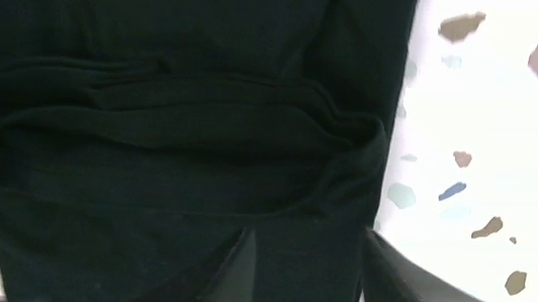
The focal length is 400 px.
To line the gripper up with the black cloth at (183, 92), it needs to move 6 centimetres left.
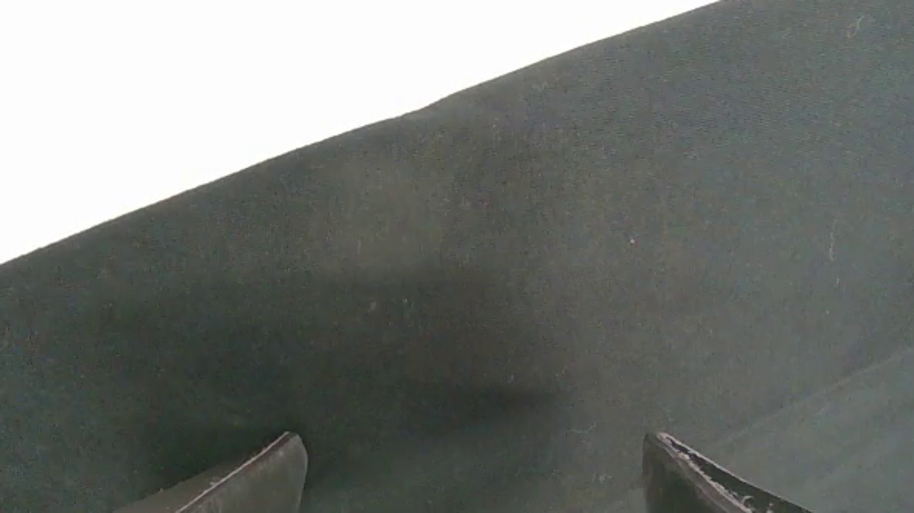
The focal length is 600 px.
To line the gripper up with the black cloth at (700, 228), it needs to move 7 centimetres right.
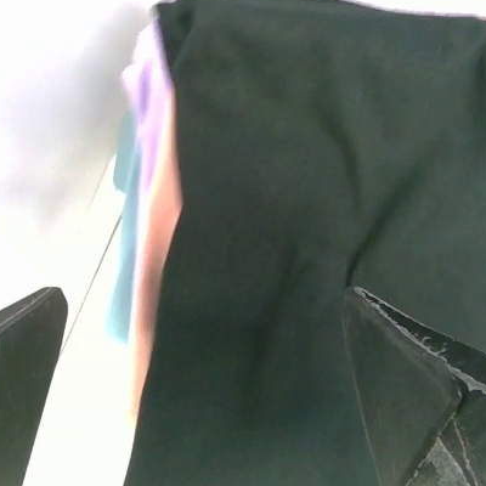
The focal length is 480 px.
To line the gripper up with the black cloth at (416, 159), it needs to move 9 centimetres right.
